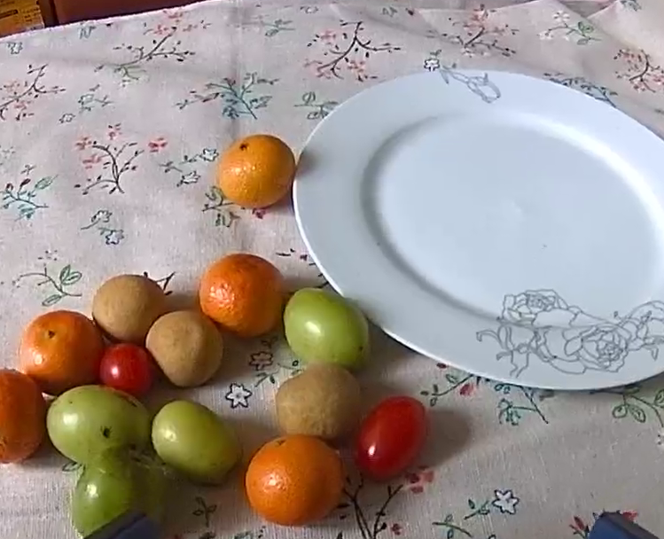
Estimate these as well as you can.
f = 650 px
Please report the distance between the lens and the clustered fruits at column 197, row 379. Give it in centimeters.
22.7

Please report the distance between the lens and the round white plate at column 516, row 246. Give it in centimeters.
28.0

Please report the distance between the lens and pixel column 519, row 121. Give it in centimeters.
33.8

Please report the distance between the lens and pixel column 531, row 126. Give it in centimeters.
33.6

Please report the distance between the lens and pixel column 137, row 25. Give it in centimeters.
40.7

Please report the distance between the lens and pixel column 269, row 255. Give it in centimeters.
28.1

